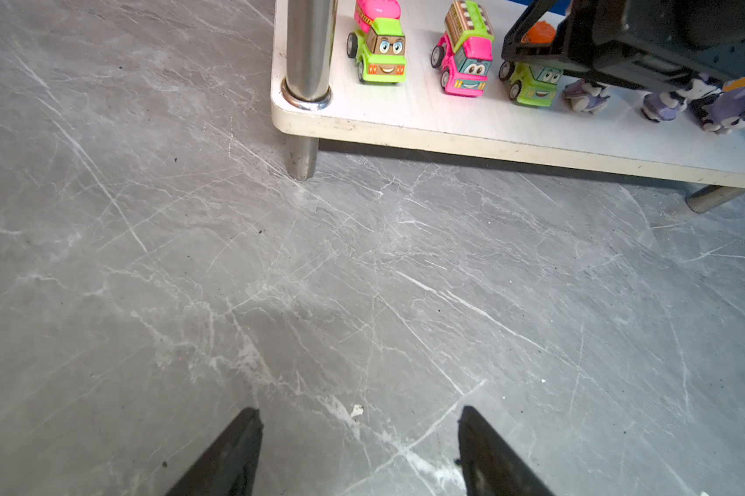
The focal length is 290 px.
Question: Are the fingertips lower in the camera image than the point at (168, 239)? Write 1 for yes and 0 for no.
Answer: 1.

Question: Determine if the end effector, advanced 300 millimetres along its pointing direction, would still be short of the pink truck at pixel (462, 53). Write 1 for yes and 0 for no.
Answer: 0

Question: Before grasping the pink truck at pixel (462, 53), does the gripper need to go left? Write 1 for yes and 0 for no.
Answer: 0

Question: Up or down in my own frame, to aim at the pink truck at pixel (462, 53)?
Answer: The answer is up.

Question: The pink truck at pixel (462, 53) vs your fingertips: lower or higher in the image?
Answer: The pink truck at pixel (462, 53) is higher in the image.

